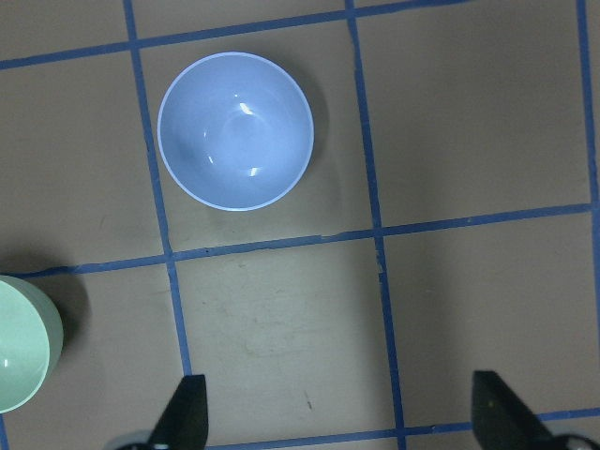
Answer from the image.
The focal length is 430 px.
**Question:** distance camera the spot at (154, 277)
Measure in inches.
**Answer:** 19.8

**Question:** Camera-to-spot at (343, 244) range? Measure in inches.
**Answer:** 19.4

**Question:** What's the distance from my viewpoint to the spot at (367, 51)? Measure in inches.
**Answer:** 18.5

**Question:** At what distance from the camera does the spot at (583, 75) appear? Measure in inches.
**Answer:** 18.3

